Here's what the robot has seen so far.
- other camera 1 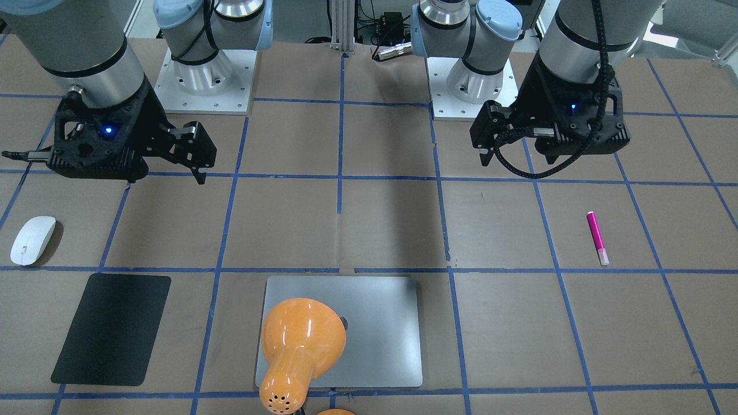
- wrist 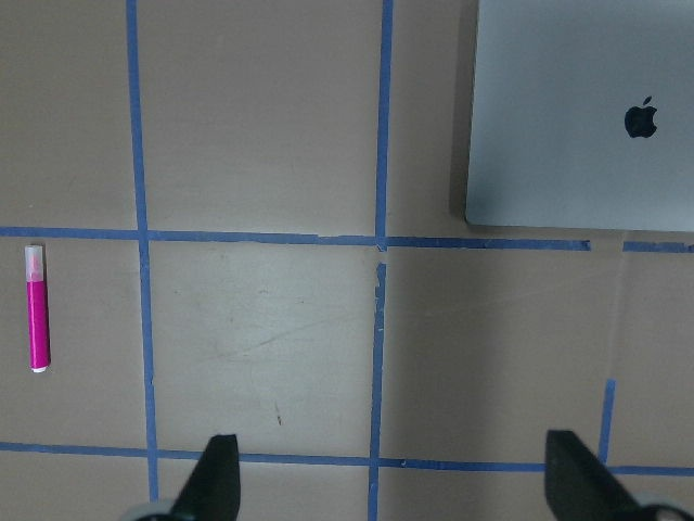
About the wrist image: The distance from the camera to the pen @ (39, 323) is 51.9 cm.
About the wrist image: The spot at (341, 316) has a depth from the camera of 51.4 cm.
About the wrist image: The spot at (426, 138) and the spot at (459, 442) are 31.6 cm apart.
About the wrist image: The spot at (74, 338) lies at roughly 52.9 cm from the camera.
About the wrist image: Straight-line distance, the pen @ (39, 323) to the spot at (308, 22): 40.6 cm.
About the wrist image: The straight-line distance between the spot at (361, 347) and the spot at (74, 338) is 30.2 cm.
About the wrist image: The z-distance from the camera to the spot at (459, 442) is 53.3 cm.
